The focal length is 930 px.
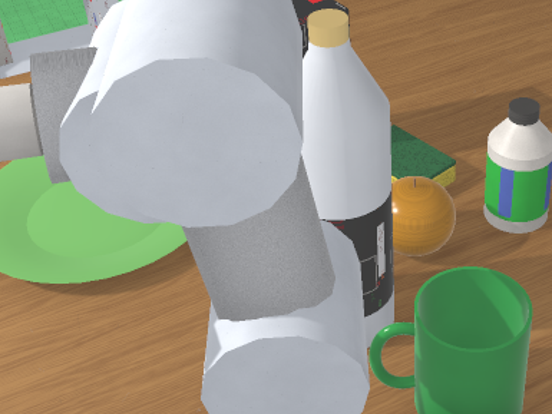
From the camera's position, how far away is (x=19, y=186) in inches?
41.46

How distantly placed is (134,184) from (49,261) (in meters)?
0.519

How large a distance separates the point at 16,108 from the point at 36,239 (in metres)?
0.467

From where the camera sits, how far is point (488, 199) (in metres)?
0.935

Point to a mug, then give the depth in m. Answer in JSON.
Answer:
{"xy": [465, 373], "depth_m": 0.693}

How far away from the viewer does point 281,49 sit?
46.6cm

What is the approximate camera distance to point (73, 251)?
97.3 centimetres

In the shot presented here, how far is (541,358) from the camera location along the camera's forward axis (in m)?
0.804

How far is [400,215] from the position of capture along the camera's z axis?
0.876m

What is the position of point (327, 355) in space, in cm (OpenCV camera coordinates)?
(3.0, 8.7, 54.5)

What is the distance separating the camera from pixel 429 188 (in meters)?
0.886

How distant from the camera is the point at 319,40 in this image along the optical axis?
0.669 meters

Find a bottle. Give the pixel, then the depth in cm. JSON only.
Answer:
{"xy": [519, 169], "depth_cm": 88.1}

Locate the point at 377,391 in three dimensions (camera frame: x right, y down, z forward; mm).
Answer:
(87, 158, 797)
